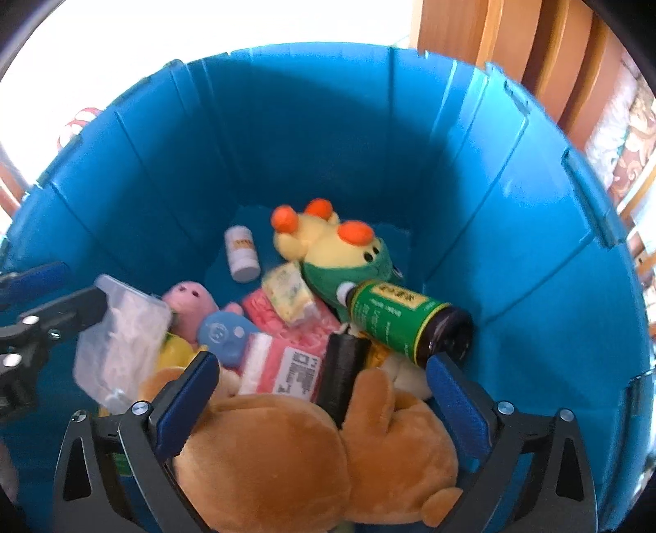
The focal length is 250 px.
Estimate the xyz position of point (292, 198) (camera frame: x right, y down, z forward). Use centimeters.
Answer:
(-5.7, -13.9, 42.1)

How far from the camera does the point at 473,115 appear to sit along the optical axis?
0.20m

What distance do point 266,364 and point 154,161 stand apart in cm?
26.6

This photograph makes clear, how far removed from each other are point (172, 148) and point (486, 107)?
0.37 meters

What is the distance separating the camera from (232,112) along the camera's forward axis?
0.952 ft

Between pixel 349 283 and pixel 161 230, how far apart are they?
0.808 ft

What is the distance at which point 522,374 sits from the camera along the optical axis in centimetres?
10.1

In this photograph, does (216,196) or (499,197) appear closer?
(499,197)

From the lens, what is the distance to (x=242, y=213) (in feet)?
1.44

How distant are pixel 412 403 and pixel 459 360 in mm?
53

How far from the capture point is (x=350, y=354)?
8.30 inches

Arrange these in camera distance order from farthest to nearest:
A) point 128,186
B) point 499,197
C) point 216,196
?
point 216,196, point 128,186, point 499,197

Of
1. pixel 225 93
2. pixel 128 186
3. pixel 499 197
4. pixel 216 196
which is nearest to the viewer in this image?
pixel 499 197

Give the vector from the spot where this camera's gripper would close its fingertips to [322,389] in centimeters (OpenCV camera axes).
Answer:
(-0.4, 5.9, 7.5)

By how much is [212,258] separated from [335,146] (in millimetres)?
263

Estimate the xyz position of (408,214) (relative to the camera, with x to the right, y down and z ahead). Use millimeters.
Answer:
(141, -108, 400)

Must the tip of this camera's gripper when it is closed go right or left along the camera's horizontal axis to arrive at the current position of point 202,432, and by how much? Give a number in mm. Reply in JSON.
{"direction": "left", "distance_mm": 61}

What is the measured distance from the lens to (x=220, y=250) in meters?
0.41

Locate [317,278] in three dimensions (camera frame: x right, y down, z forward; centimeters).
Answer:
(-0.9, -0.1, 30.3)

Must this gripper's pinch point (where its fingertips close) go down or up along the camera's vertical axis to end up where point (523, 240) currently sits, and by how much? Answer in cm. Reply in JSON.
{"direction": "up", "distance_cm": 6.1}

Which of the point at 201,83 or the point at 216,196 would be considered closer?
the point at 201,83

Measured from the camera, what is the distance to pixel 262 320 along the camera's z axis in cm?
30.9

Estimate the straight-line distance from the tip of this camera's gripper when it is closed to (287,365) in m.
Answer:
0.09

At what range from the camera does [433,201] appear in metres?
0.33

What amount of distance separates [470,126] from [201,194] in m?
0.37

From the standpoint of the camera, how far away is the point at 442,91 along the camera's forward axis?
0.703 ft

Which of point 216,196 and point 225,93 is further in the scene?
point 216,196
